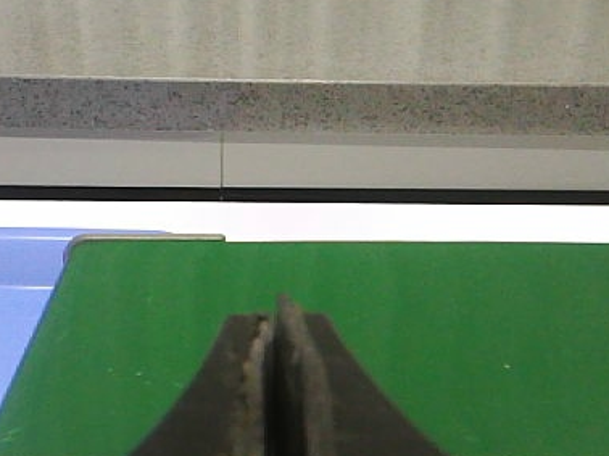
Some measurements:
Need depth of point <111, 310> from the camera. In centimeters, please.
34.2 cm
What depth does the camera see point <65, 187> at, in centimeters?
59.3 cm
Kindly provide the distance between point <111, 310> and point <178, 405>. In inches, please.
10.3 in
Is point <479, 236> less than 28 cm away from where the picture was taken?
nope
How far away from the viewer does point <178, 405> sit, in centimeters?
9.1 cm
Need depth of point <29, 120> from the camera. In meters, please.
0.561 m
